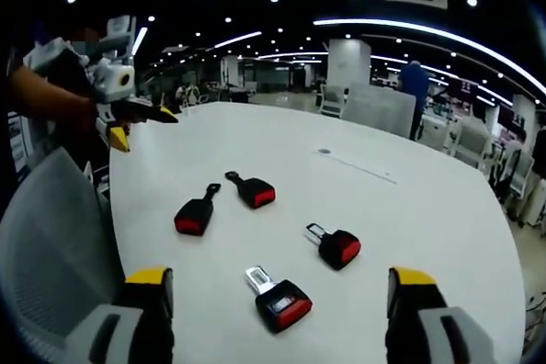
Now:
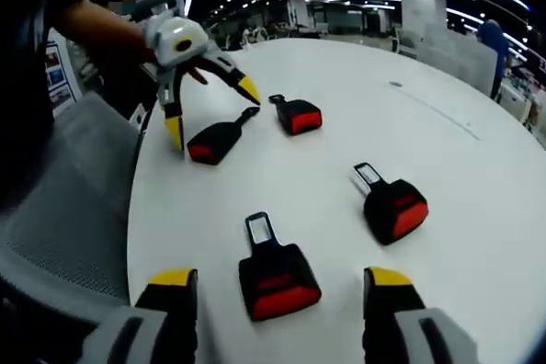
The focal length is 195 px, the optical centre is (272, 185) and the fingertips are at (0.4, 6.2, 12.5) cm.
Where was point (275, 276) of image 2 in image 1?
[283, 299]
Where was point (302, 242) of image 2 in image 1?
[286, 279]
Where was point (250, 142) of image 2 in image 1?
[223, 215]
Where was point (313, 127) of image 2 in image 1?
[269, 201]
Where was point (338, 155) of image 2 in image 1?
[292, 220]
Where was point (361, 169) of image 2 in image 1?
[311, 228]
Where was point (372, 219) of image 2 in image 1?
[326, 257]
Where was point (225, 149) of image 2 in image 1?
[206, 222]
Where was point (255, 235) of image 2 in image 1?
[257, 281]
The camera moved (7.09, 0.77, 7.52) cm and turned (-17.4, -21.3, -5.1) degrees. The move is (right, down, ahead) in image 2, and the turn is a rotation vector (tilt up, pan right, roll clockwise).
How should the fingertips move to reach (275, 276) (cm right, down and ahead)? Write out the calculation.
Same point in image 1: (283, 299)
Lens distortion: large, but it mostly cancels out here
Corrected for the turn = (283, 299) rotated by (17.4, 21.3, 5.1) degrees = (347, 239)
Disparity in x = 347 − 275 = 72 px
Pixels from centre = 347 − 272 = 75 px
Depth = (focal length × move right − pixels from centre × move ahead) / disparity = (195 × 7.09 − 75 × 7.52) / 72 = (1382.55 − 564) / 72 = 818.55 / 72 = 11.4 cm
Right of the camera ≈ 0.2 cm
Down from the camera ≈ 5.9 cm
Offset = (right, down, depth) − fingertips = (0.2, 5.9, 11.4) − (0.4, 6.2, 12.5) = (-0.2, -0.3, -1.1) cm
Is that point where the fingertips would close? yes
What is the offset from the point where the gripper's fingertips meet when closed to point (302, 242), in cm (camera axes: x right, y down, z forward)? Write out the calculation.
Same point in image 1: (286, 279)
Lens distortion: small
Corrected for the turn = (286, 279) rotated by (17.4, 21.3, 5.1) degrees = (354, 222)
Disparity in x = 354 − 302 = 52 px
Pixels from centre = 354 − 272 = 82 px
Depth = (focal length × move right − pixels from centre × move ahead) / disparity = (195 × 7.09 − 82 × 7.52) / 52 = (1382.55 − 616.64) / 52 = 765.91 / 52 = 14.7 cm
Right of the camera ≈ 2.4 cm
Down from the camera ≈ 4.5 cm
Offset = (right, down, depth) − fingertips = (2.4, 4.5, 14.7) − (0.4, 6.2, 12.5) = (2.0, -1.7, 2.2) cm
Is that point where the fingertips would close? no
